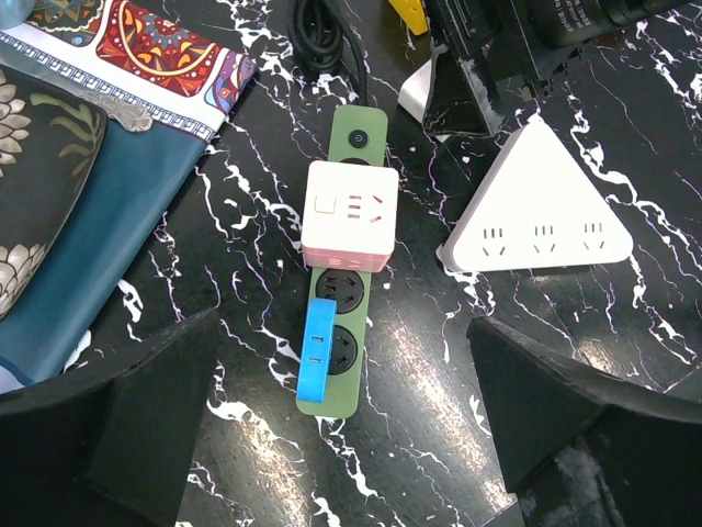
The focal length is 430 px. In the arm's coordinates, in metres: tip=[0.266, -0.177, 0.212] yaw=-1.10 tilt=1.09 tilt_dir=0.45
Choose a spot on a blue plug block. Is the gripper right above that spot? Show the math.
Blue plug block: at (315, 361)
Spot straight below the gripper: (335, 345)
Offset right in the picture ≈ -0.014 m
Offset up in the picture ≈ -0.012 m
Picture right, in the arm's axes = (cos(yaw), sin(yaw)) = (cos(-1.10), sin(-1.10)) = (0.454, -0.891)
Picture up, in the arm's axes = (-sin(yaw), cos(yaw)) = (0.891, 0.454)
Move = offset right · picture right + offset up · picture up = -0.014 · (0.454, -0.891) + (-0.012) · (0.891, 0.454) = (-0.017, 0.007) m
Target = tip + move = (0.266, -0.177) + (-0.017, 0.007) = (0.249, -0.170) m
Distance to move = √((-0.017)² + 0.007²) = 0.018 m
Lined up (within 0.02 m)? 0.018 < 0.02, so yes
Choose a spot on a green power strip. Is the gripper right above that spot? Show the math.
Green power strip: at (359, 129)
Spot straight below the gripper: (335, 345)
Offset right in the picture ≈ 0.015 m
Offset up in the picture ≈ 0.175 m
Picture right, in the arm's axes = (cos(yaw), sin(yaw)) = (cos(-1.10), sin(-1.10)) = (0.454, -0.891)
Picture up, in the arm's axes = (-sin(yaw), cos(yaw)) = (0.891, 0.454)
Move = offset right · picture right + offset up · picture up = 0.015 · (0.454, -0.891) + 0.175 · (0.891, 0.454) = (0.163, 0.066) m
Target = tip + move = (0.266, -0.177) + (0.163, 0.066) = (0.429, -0.111) m
Distance to move = √(0.163² + 0.066²) = 0.176 m
Lined up (within 0.02 m)? 0.176 ≥ 0.02, so no
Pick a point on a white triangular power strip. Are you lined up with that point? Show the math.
White triangular power strip: at (538, 214)
Spot straight below the gripper: (335, 345)
Offset right in the picture ≈ 0.157 m
Offset up in the picture ≈ 0.104 m
Picture right, in the arm's axes = (cos(yaw), sin(yaw)) = (cos(-1.10), sin(-1.10)) = (0.454, -0.891)
Picture up, in the arm's axes = (-sin(yaw), cos(yaw)) = (0.891, 0.454)
Move = offset right · picture right + offset up · picture up = 0.157 · (0.454, -0.891) + 0.104 · (0.891, 0.454) = (0.164, -0.093) m
Target = tip + move = (0.266, -0.177) + (0.164, -0.093) = (0.430, -0.270) m
Distance to move = √(0.164² + (-0.093)²) = 0.189 m
Lined up (within 0.02 m)? 0.189 ≥ 0.02, so no
